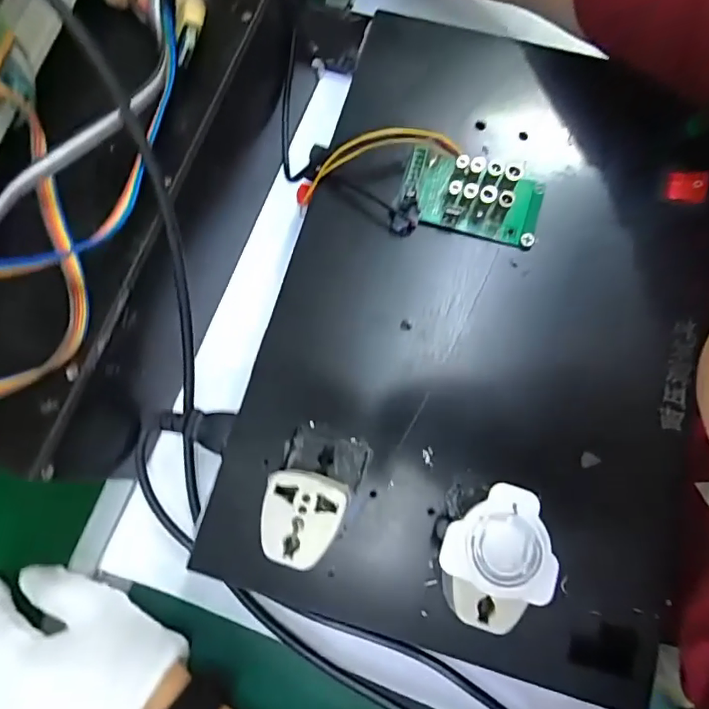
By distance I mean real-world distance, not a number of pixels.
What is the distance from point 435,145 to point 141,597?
0.310 metres

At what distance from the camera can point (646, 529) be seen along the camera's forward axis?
353 millimetres

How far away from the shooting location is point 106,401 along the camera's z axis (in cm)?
29.7

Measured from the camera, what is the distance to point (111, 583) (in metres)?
0.297

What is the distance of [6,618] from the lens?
267 mm

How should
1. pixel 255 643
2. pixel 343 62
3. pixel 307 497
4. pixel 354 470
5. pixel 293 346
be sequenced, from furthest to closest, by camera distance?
pixel 293 346 > pixel 343 62 > pixel 255 643 > pixel 354 470 > pixel 307 497

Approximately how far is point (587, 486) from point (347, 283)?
0.986 ft

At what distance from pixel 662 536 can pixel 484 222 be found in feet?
0.803

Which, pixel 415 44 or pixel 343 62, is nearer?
pixel 415 44

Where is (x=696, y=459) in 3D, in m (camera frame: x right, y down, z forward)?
(0.180, 0.055, 0.272)

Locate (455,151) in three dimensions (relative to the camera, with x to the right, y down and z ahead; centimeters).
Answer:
(5.7, -11.5, 29.1)

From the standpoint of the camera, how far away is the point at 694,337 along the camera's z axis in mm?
271

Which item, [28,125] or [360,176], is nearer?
[28,125]

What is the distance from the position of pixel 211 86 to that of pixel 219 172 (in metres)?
0.066

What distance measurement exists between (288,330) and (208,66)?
33.8 cm

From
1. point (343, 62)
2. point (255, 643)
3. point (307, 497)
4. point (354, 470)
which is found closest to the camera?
point (307, 497)

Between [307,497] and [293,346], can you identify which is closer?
[307,497]

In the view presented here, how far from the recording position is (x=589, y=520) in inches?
14.51

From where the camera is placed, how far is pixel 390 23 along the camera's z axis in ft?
1.026

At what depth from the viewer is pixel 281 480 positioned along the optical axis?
23.2 cm

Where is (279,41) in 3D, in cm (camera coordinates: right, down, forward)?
(-4.7, -19.8, 32.7)

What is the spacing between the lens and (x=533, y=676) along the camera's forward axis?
242 millimetres
